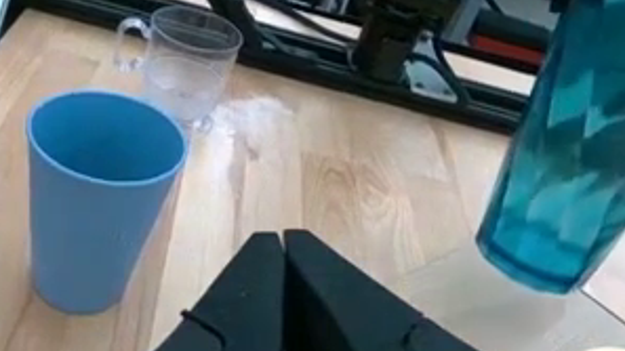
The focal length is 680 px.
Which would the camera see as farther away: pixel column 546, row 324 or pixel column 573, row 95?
pixel column 546, row 324
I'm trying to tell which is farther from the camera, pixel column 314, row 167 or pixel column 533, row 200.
pixel column 314, row 167
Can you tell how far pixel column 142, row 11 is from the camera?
66.8 centimeters
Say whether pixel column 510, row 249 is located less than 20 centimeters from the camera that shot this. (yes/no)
no
